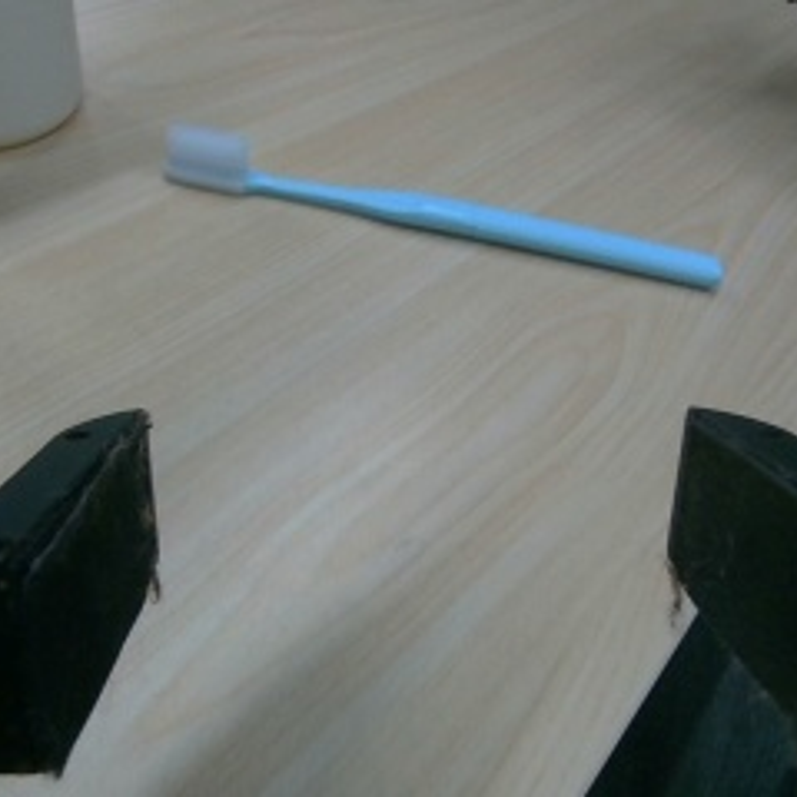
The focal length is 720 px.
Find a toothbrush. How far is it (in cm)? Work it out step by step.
Pixel: (210, 154)
Endpoints: (169, 151), (720, 261)
Span in the image = √((720 - 169)² + (261 - 151)²) = 562 px
Actual span ≈ 18.3 cm
Distance = focal length · actual span / span in the image = 720 · 18.3 / 562 = 23.4 cm
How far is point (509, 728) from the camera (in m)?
0.14
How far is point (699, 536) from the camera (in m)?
0.09
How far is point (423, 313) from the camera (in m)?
0.21
